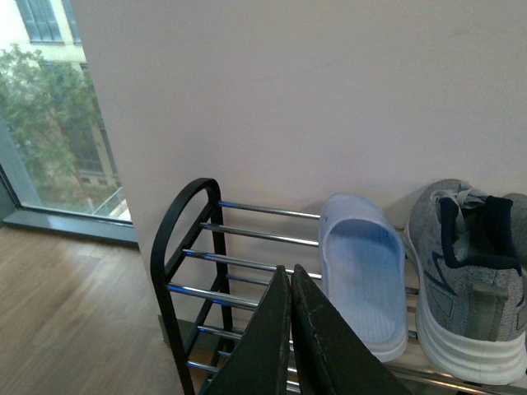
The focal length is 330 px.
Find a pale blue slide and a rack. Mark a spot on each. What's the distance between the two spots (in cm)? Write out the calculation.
Pale blue slide: at (361, 248), depth ≈ 40.0 cm
Rack: at (216, 230), depth ≈ 46.2 cm
Gap across the image ≈ 18.5 cm
Depth gap = 46.2 - 40.0 = 6.2 cm
Distance = √(gap across the image² + depth gap²) = √(18.5² + 6.2²) = 19.5 cm
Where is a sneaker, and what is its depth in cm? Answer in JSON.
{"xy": [471, 304], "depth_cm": 24.1}
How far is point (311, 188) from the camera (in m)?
0.51
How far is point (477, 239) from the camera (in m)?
0.33
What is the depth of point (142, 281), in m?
1.10
